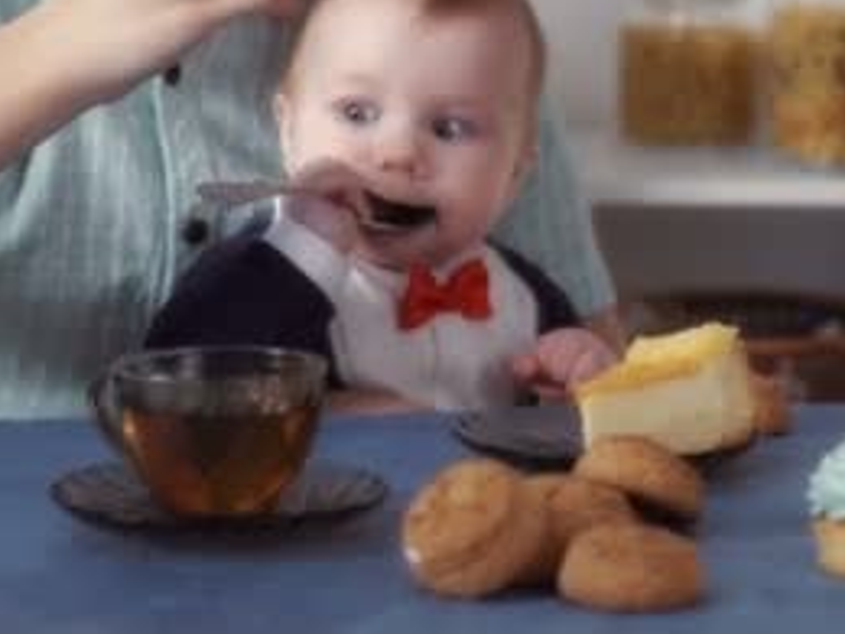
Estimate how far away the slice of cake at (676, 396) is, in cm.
199.4
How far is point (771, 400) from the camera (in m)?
2.099
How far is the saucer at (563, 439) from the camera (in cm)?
202.2
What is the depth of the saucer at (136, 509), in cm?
188.2
